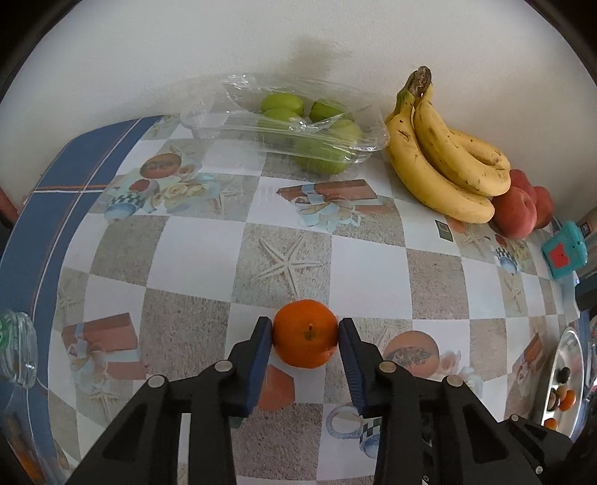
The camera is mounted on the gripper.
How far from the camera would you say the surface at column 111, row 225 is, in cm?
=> That's 15.2 centimetres.
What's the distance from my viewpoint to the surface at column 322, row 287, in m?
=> Approximately 0.159 metres.
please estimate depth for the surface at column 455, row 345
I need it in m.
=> That's 0.152 metres.
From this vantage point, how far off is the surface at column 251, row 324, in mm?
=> 143 millimetres.
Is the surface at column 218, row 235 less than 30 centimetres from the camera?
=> yes
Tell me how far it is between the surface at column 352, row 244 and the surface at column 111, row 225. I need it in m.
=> 0.215 metres
